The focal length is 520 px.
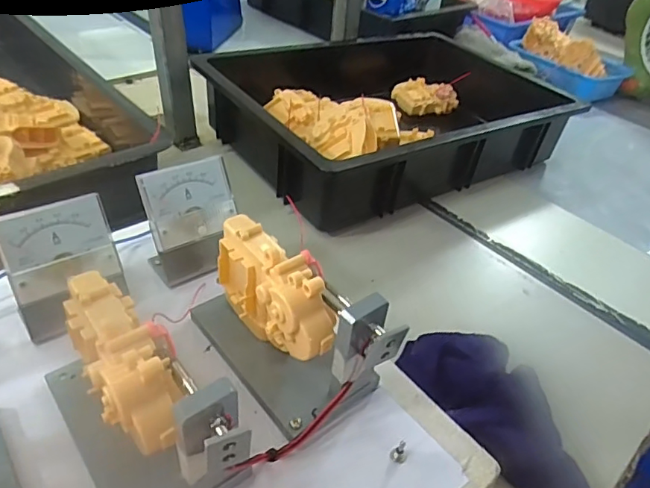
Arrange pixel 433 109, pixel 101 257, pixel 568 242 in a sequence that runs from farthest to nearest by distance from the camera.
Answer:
1. pixel 433 109
2. pixel 568 242
3. pixel 101 257

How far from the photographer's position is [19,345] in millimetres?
333

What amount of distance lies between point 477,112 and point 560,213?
28.6 cm

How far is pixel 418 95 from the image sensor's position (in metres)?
0.798

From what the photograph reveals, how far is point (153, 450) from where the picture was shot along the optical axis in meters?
0.241

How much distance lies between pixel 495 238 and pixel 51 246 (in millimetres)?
454

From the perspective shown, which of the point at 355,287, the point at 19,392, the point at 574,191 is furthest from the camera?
the point at 574,191

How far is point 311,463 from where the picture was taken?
0.964 feet

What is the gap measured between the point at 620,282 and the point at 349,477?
45.5 centimetres

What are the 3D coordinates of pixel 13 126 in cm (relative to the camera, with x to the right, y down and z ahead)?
(-31.4, -11.8, 52.2)

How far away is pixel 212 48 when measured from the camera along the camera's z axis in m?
0.920

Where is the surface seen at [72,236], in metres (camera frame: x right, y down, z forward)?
(-0.164, -0.005, 0.336)

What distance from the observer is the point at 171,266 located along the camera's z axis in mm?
381

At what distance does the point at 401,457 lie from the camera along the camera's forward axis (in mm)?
299

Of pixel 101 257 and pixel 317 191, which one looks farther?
pixel 317 191

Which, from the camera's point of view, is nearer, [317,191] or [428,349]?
[428,349]

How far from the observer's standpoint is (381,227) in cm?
57.0

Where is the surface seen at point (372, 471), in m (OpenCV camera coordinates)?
(0.027, 0.129, 0.295)

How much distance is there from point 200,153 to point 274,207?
177 mm

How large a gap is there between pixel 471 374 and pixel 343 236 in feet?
0.695

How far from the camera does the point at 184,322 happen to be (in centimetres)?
35.7

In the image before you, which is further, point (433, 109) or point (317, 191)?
point (433, 109)

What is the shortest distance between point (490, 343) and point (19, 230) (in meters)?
0.358
